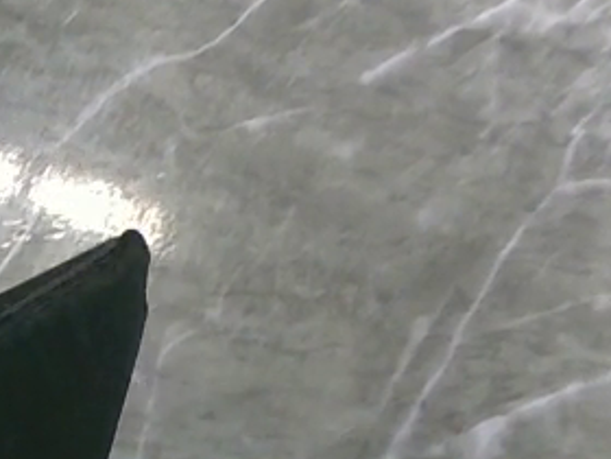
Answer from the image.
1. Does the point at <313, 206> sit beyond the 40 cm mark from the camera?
nope
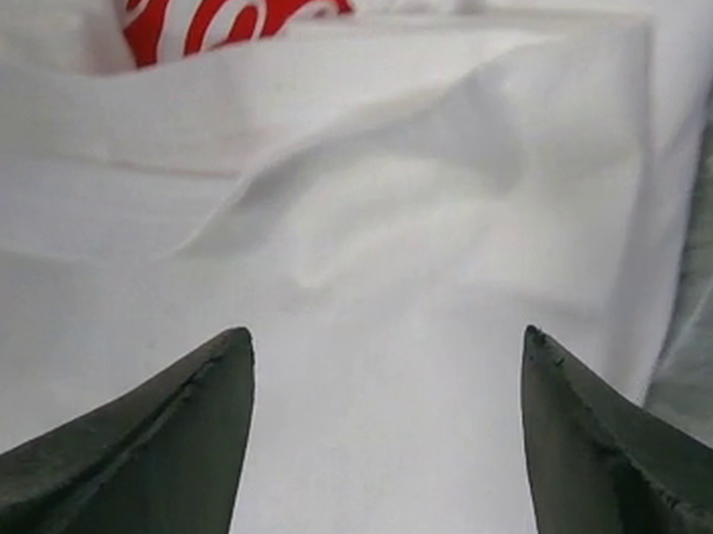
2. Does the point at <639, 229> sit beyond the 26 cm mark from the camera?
nope
